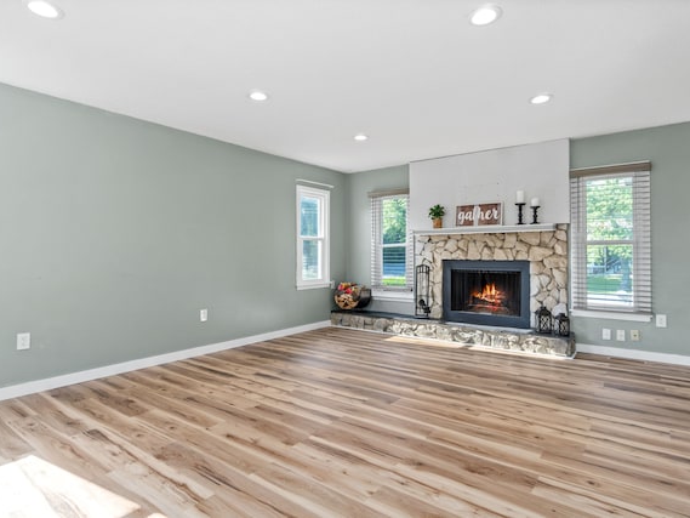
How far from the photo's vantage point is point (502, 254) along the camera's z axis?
16.9 feet

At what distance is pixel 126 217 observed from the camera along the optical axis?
3.87 meters

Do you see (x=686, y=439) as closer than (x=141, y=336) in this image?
Yes

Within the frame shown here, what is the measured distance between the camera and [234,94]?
3.36 meters

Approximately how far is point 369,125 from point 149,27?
223cm

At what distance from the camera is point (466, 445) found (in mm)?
2370

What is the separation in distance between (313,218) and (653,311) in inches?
164

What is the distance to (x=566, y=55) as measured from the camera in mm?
2721

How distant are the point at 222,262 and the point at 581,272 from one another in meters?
3.99

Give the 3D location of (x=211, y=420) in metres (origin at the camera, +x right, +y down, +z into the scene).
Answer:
(-0.87, 1.05, 2.73)

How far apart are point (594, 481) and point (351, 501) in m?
1.17

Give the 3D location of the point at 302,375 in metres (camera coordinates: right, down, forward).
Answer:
(-0.38, 1.03, 3.74)

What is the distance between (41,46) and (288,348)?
3.43 m

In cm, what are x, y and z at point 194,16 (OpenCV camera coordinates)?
(-81, -131, 227)

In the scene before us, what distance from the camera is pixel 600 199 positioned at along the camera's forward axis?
456cm

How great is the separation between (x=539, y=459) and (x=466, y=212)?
355 cm

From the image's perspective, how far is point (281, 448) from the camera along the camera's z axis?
234cm

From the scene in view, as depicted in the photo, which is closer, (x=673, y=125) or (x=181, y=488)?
(x=181, y=488)

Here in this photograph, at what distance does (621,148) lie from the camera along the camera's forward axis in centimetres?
442

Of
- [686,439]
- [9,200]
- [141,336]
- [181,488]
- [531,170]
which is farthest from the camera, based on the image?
[531,170]

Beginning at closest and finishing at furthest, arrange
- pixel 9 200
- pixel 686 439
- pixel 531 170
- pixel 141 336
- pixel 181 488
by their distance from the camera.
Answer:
1. pixel 181 488
2. pixel 686 439
3. pixel 9 200
4. pixel 141 336
5. pixel 531 170

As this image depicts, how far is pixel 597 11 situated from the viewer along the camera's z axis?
2.25 metres

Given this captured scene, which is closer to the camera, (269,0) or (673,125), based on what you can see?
(269,0)
